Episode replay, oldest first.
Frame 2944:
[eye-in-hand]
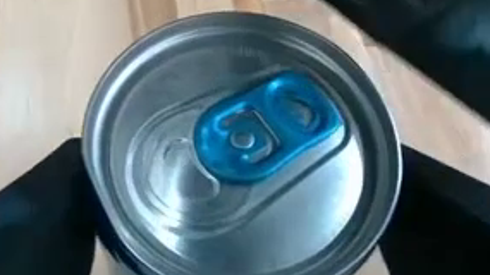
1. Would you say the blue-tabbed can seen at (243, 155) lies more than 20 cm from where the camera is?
no
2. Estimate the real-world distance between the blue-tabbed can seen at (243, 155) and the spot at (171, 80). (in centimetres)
1.9 cm
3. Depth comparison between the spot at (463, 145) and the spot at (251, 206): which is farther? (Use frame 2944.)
the spot at (463, 145)
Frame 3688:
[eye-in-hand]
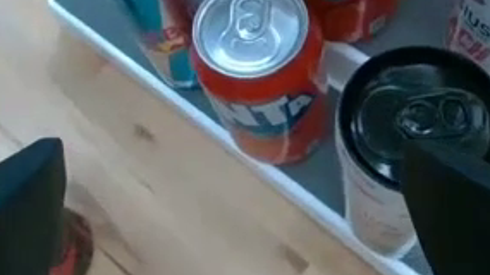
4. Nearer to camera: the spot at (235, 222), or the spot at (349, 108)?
the spot at (349, 108)
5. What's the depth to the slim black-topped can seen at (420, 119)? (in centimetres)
19.7 cm
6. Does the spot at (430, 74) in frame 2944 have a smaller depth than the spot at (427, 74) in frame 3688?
yes
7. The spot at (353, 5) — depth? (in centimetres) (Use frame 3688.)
29.0 cm
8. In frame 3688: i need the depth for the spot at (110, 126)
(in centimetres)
43.6 cm
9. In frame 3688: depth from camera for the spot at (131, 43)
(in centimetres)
41.0 cm
